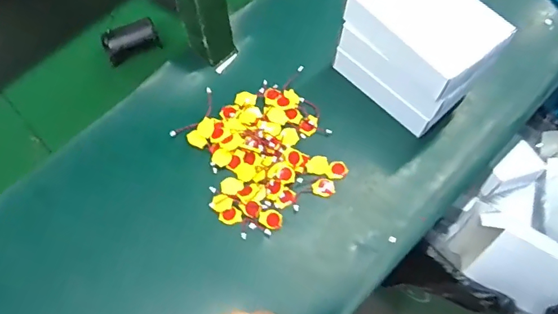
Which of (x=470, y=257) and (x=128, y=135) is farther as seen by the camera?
(x=470, y=257)

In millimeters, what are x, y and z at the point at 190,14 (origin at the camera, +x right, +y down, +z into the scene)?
(-97, -156, 483)

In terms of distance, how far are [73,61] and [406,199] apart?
456 mm

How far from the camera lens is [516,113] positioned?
535 mm

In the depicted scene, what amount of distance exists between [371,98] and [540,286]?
0.37 m

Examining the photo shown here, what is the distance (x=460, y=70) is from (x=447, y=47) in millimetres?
32

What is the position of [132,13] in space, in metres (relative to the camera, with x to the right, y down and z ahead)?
(-0.208, -0.203, 0.622)

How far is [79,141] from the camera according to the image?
511mm

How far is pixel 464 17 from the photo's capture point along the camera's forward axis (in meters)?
0.45

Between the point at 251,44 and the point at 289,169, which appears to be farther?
the point at 251,44

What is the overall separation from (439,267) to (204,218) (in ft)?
1.11

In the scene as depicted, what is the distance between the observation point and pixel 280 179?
0.49 meters

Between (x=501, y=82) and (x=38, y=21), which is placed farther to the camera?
(x=38, y=21)

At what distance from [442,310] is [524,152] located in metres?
0.55

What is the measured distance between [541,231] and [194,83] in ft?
1.77

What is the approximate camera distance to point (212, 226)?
487 millimetres

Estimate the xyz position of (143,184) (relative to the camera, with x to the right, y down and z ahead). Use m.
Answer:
(-0.158, 0.031, 0.510)

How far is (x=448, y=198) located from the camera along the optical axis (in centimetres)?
49.0

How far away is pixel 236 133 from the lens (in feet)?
1.66

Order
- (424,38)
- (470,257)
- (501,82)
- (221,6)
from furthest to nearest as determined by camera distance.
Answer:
(470,257)
(501,82)
(221,6)
(424,38)

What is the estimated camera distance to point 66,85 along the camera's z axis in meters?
0.58

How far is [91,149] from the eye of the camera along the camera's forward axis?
0.51 m

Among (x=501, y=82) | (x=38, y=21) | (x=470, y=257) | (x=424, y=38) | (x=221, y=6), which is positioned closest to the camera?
(x=424, y=38)
